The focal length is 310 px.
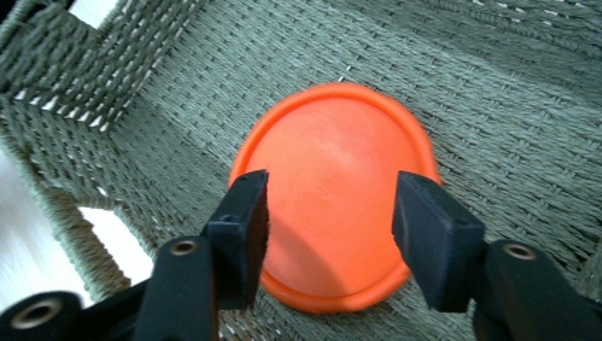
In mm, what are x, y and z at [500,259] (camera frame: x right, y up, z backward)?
(41, -18, -63)

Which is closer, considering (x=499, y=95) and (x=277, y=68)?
(x=499, y=95)

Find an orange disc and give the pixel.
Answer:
[334,192]

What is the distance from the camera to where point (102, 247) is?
15.1 cm

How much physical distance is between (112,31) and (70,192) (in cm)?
16.6

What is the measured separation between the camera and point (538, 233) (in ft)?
0.568

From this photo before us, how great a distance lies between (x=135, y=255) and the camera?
0.919 ft

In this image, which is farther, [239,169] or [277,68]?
[277,68]

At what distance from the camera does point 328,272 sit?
0.198 meters

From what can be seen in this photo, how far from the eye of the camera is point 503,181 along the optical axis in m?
0.185

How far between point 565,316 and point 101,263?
0.537 feet

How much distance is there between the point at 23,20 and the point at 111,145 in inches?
4.59

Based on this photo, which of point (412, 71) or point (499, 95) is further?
point (412, 71)

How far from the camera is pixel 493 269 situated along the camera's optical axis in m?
0.063

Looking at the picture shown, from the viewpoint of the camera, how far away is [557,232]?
171mm

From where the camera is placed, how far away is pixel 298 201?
21.8 centimetres

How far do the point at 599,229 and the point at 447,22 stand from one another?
159mm

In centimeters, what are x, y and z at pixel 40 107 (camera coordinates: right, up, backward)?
(-22.3, 5.4, -26.3)
